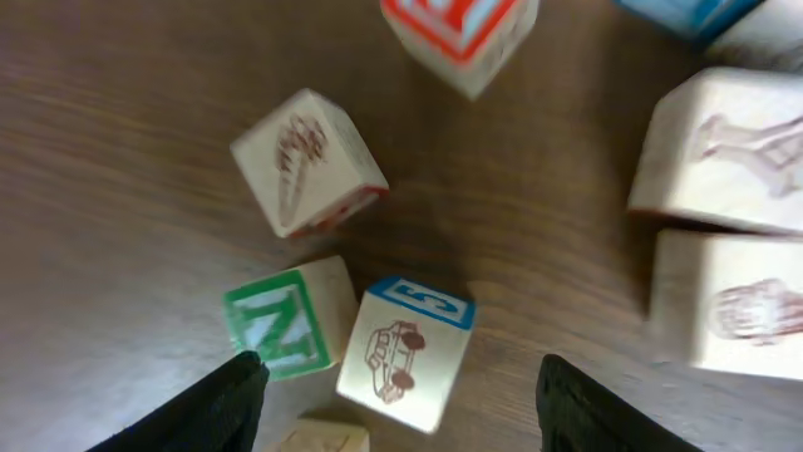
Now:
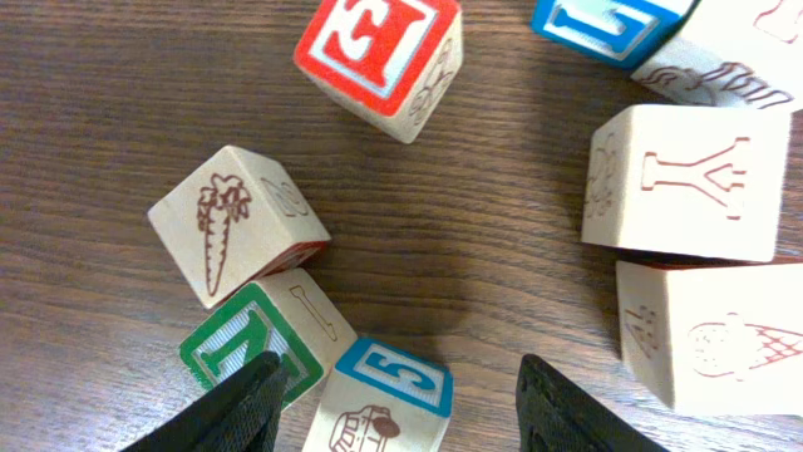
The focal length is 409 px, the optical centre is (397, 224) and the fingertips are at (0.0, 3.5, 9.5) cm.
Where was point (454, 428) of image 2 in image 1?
[481, 364]
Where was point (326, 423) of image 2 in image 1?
[362, 340]
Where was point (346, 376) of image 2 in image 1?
[378, 297]
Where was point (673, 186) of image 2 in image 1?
[730, 155]
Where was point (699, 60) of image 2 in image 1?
[777, 36]
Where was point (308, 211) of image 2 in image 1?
[370, 158]
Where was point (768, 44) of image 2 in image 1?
out of view
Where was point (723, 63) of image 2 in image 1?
[802, 41]
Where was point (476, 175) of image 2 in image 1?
[534, 135]
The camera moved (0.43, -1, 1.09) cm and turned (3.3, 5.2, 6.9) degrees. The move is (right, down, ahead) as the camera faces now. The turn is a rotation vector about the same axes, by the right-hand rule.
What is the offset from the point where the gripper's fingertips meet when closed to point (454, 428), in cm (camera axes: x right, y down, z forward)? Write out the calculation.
Match in image 1: (481, 364)
Lens distortion: small
Corrected for the turn = (481, 364) rotated by (-3.3, -5.2, -6.9) degrees = (462, 379)
Disparity in y = 379 − 428 = -49 px
Pixels from centre = 379 − 224 = 155 px
Depth = (focal length × move down − pixels from centre × move ahead) / disparity = (409 × (-1) − 155 × 1.09) / (-49) = (-409 − 168.95) / (-49) = -577.95 / (-49) = 11.8 cm
Right of the camera = (x − centre x) × depth / focal length = (454 − 397) × 11.8 / 409 = 1.6 cm
Down from the camera = (y − centre y) × depth / focal length = (428 − 224) × 11.8 / 409 = 5.9 cm
Offset = (right, down, depth) − fingertips = (1.6, 5.9, 11.8) − (0.0, 3.5, 9.5) = (1.6, 2.4, 2.3) cm
If I closed now, would that point be between the fingertips? no
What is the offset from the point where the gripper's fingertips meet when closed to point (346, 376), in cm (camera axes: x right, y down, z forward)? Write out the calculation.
Match in image 1: (378, 297)
Lens distortion: small
Corrected for the turn = (378, 297) rotated by (-3.3, -5.2, -6.9) degrees = (351, 326)
Disparity in y = 326 − 376 = -50 px
Pixels from centre = 326 − 224 = 102 px
Depth = (focal length × move down − pixels from centre × move ahead) / disparity = (409 × (-1) − 102 × 1.09) / (-50) = (-409 − 111.18) / (-50) = -520.18 / (-50) = 10.4 cm
Right of the camera = (x − centre x) × depth / focal length = (346 − 397) × 10.4 / 409 = -1.3 cm
Down from the camera = (y − centre y) × depth / focal length = (376 − 224) × 10.4 / 409 = 3.9 cm
Offset = (right, down, depth) − fingertips = (-1.3, 3.9, 10.4) − (0.0, 3.5, 9.5) = (-1.3, 0.4, 0.9) cm
If I closed now, would that point be between the fingertips? maybe
